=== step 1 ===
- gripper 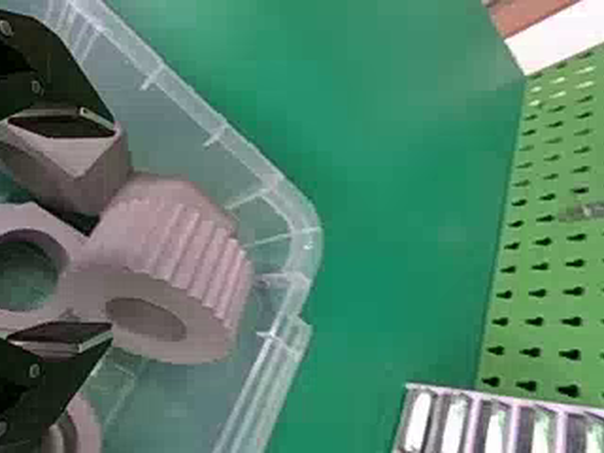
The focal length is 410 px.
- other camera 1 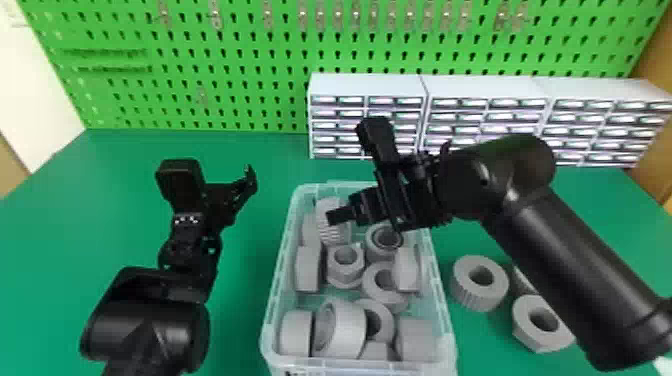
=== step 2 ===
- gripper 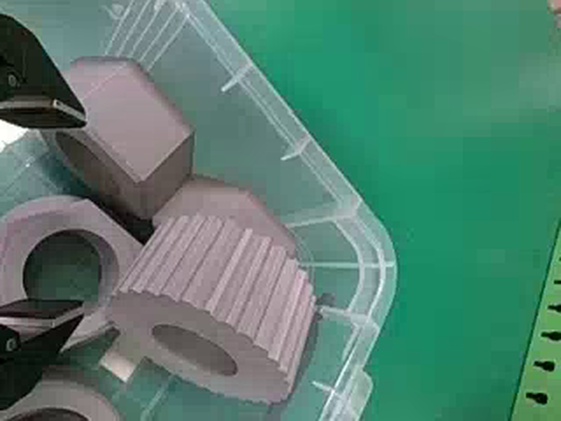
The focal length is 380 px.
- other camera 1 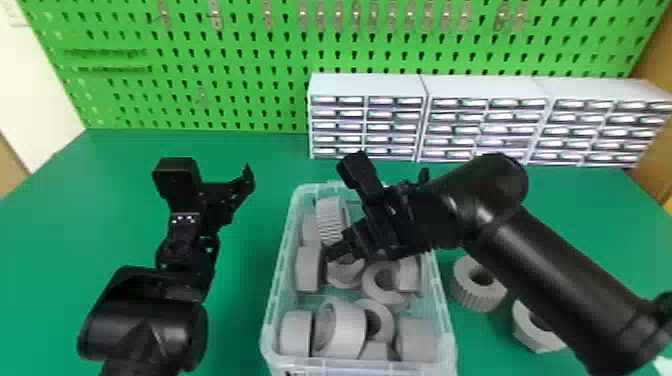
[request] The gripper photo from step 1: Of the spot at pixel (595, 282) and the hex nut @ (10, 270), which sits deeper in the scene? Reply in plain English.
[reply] Between the spot at pixel (595, 282) and the hex nut @ (10, 270), the more distant from the lens is the spot at pixel (595, 282).
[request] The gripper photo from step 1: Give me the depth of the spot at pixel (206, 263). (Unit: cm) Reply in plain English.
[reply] Along the camera's viewing axis, the spot at pixel (206, 263) is 22.3 cm out.
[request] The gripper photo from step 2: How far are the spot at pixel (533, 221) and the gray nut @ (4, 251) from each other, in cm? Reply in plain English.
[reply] A string stretched from the spot at pixel (533, 221) to the gray nut @ (4, 251) would measure 74.9 cm.
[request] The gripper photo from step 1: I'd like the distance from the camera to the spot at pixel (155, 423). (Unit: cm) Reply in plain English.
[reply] The camera is separated from the spot at pixel (155, 423) by 26.3 cm.
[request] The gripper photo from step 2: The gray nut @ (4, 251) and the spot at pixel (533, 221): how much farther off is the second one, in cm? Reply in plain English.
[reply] Seen from the camera, the spot at pixel (533, 221) lies further off than the gray nut @ (4, 251) by about 48.6 cm.
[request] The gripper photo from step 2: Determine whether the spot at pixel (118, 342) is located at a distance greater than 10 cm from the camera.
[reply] Yes.
